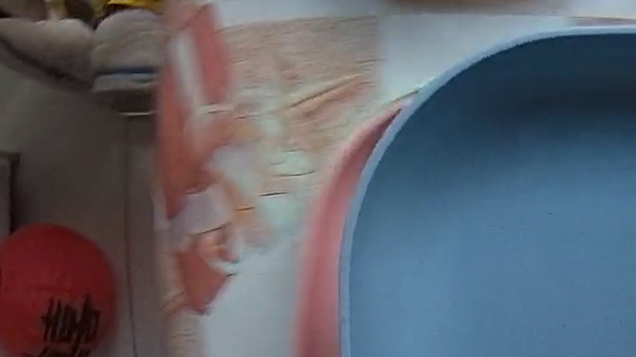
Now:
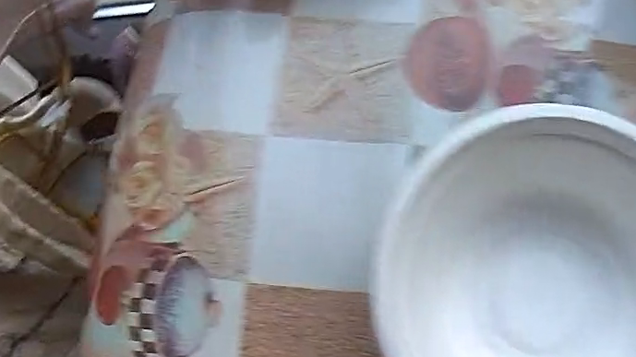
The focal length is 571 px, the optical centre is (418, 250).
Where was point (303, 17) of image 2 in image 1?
out of view
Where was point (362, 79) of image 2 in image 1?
out of view
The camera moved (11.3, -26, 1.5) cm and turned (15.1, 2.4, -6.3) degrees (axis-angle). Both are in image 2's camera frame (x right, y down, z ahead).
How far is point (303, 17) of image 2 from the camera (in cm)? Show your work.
Match in image 1: out of view, so can't triangulate
Estimated depth ≈ 24.0 cm
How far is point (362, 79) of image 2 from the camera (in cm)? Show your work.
Match in image 1: out of view, so can't triangulate
Estimated depth ≈ 23.5 cm
